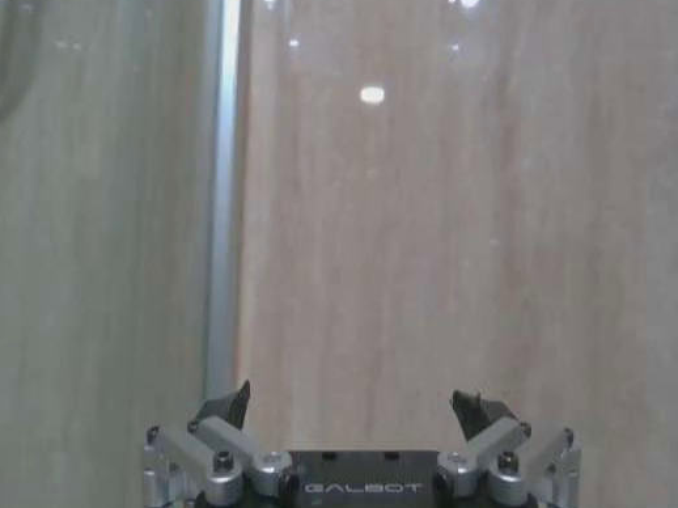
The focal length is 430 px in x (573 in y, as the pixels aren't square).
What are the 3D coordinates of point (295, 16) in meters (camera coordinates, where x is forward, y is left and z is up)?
(0.628, 0.067, 0.258)

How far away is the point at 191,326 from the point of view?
51.5 cm

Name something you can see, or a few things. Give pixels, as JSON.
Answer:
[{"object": "glass partition", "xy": [56, 276]}]

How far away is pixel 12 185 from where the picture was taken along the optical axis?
1.993 ft

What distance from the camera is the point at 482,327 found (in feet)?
1.79

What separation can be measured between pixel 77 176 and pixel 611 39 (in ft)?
2.46

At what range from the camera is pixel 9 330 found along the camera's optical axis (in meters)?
0.58

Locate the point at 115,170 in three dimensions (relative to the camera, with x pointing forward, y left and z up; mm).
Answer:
(599, 316, 87)

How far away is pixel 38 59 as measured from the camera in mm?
626

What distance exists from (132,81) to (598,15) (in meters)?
0.65

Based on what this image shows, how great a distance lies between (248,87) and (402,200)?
0.25 metres

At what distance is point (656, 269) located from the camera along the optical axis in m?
0.54

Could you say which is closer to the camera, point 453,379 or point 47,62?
point 453,379

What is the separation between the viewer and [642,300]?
53.9 cm

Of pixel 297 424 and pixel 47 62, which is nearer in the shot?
pixel 297 424

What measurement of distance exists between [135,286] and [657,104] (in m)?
0.72

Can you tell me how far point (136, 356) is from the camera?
21.88 inches
